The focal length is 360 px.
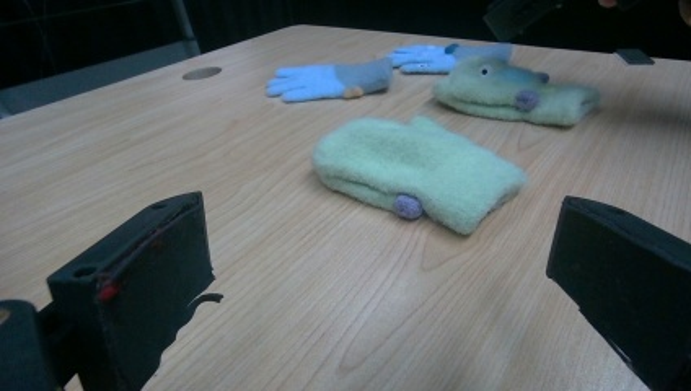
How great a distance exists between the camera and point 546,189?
0.666ft

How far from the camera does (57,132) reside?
33.8 centimetres

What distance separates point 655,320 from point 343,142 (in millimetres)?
171

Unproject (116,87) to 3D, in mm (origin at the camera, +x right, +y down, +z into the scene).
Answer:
(-289, -137, 443)

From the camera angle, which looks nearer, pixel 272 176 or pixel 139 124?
pixel 272 176

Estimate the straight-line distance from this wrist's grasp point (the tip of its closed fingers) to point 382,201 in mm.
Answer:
87

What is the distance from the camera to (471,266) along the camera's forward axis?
0.164 m

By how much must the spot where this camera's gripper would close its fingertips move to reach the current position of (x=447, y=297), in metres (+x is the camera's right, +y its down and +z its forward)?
(0.034, 0.036, 0.038)

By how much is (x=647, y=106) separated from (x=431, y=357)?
0.281m

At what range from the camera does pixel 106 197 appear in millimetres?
238

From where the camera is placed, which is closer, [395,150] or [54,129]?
[395,150]

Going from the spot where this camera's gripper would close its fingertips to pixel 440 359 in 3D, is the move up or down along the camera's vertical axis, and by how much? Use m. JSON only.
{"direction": "down", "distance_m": 0.053}

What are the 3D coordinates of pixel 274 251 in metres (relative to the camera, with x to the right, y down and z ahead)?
(-0.037, 0.029, 0.183)

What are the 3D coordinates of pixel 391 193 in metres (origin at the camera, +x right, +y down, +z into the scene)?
(0.025, -0.002, 0.194)

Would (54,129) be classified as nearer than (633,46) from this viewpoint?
Yes

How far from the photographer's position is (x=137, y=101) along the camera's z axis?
38.9 cm

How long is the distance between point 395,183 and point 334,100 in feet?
0.568

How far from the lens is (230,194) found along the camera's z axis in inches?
8.93

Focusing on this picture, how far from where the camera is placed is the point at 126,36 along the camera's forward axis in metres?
1.504

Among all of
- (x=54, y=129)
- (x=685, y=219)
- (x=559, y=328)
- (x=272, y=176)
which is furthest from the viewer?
(x=54, y=129)

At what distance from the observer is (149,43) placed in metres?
1.560

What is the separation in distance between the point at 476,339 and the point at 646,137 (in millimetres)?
209

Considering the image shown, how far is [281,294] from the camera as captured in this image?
160mm

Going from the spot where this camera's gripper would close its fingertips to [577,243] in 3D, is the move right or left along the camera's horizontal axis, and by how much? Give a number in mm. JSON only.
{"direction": "right", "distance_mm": 45}

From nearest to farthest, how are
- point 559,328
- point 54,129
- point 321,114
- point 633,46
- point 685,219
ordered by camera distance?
point 559,328
point 685,219
point 321,114
point 54,129
point 633,46

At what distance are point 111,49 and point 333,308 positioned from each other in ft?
5.907

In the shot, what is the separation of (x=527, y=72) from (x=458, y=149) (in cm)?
12.8
